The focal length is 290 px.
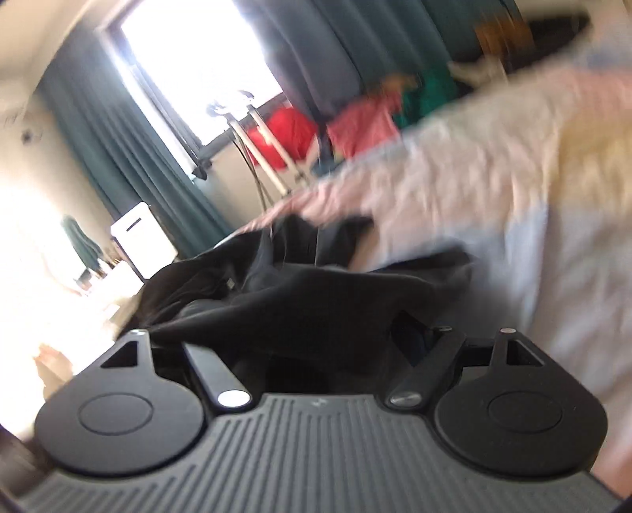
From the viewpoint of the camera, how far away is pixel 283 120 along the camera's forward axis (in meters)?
1.222

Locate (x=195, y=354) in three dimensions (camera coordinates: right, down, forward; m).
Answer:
(-0.036, 0.032, 0.075)

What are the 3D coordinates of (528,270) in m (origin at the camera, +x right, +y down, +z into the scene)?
(0.183, 0.025, 0.213)

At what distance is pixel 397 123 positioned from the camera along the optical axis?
1.103 meters

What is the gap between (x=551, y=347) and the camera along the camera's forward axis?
6.06 inches

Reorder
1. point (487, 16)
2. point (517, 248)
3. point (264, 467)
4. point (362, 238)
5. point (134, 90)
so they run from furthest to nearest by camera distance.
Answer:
1. point (134, 90)
2. point (487, 16)
3. point (362, 238)
4. point (517, 248)
5. point (264, 467)

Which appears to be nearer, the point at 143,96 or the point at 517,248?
the point at 517,248

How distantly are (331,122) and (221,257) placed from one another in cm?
107.7

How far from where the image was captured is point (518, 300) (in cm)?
20.0

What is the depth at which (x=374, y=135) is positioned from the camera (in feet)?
3.830

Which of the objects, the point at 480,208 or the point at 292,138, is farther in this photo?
the point at 292,138

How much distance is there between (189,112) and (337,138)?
0.999 meters

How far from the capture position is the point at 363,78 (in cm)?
137.8

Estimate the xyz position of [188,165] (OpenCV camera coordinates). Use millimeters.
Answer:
(-838, -485, 1675)

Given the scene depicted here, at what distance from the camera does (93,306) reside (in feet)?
3.576

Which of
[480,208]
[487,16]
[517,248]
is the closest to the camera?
[517,248]

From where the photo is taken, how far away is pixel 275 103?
1.483 metres

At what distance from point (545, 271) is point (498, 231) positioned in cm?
8.6

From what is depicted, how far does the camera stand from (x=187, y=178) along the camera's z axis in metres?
1.636

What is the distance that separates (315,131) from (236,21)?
892mm

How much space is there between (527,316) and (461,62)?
5.341 feet

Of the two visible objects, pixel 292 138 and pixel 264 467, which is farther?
pixel 292 138

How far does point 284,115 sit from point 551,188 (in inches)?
45.72
